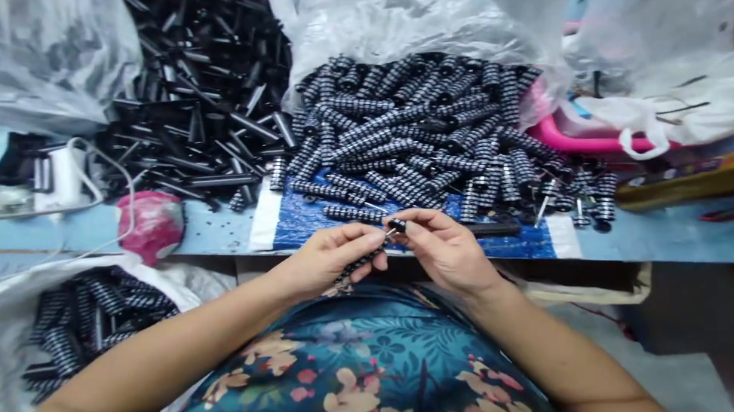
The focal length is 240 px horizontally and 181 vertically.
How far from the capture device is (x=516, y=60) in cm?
26.8

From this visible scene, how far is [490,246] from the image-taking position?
355 mm

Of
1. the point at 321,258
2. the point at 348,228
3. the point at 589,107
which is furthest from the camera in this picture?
the point at 589,107

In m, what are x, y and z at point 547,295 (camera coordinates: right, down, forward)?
(0.373, 0.246, 0.496)

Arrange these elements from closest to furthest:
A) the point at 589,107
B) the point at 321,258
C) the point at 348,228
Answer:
the point at 321,258, the point at 348,228, the point at 589,107

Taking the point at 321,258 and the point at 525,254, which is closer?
the point at 321,258

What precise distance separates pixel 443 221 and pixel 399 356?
175 mm

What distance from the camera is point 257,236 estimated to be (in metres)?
0.36

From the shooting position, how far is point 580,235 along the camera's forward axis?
0.36 meters

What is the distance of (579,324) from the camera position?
997mm

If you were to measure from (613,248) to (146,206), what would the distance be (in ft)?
2.28

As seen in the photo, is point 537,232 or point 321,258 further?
point 537,232

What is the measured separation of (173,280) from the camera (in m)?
0.35

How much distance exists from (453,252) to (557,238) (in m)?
0.23

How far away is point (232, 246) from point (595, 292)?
0.69 m

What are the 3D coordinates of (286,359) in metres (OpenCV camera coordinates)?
(-0.075, 0.188, 0.218)

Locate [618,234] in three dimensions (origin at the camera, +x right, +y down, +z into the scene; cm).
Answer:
(38.1, 5.8, 36.4)

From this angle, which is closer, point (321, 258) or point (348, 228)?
point (321, 258)

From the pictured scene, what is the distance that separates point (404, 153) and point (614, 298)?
21.79 inches

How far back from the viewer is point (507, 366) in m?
0.23

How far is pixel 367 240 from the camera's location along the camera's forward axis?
0.23 metres

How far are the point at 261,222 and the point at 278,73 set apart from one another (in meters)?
0.36

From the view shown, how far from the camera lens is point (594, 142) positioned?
34.1 centimetres
